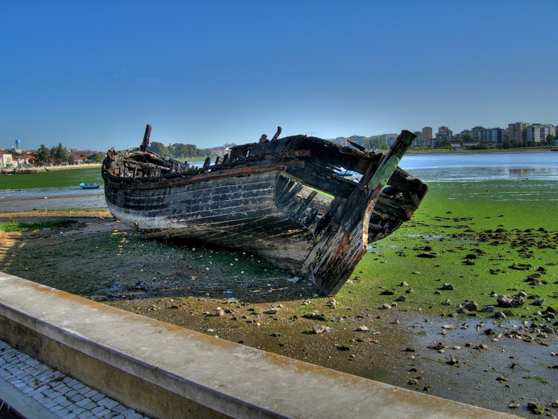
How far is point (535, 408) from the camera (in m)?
3.75
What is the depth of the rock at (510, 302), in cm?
600.8
